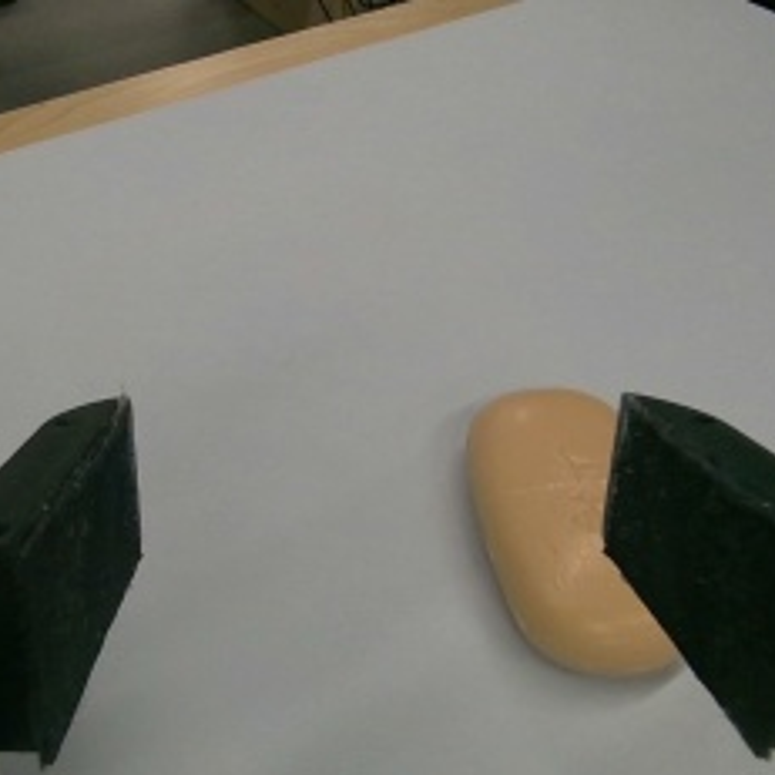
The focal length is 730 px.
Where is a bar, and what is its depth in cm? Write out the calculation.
Position in the image: (561, 531)
Endpoints: (526, 392), (598, 674)
Span in pixels = sqrt((598 - 526)**2 + (674 - 392)**2) = 291 px
Real span ~ 8.5 cm
Depth = focal length * real span / span in pixels = 730 * 8.5 / 291 = 21.3 cm
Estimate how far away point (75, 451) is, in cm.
8.4
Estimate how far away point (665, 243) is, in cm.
31.4
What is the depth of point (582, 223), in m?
0.323
